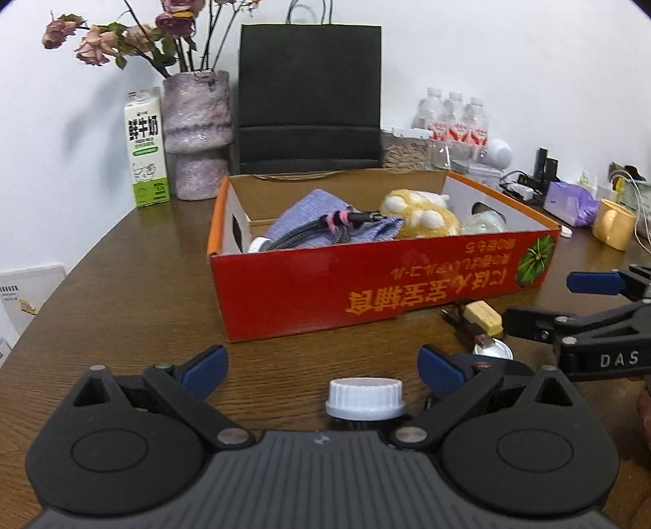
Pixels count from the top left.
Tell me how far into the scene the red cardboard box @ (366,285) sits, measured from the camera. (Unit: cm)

20.9cm

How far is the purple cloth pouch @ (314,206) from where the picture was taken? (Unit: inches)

12.4in

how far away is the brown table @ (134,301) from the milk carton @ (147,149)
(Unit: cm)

37.3cm

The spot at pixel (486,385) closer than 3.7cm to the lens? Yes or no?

no

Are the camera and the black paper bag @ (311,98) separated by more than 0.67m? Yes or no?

no

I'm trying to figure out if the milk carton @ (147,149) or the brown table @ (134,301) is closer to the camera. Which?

the brown table

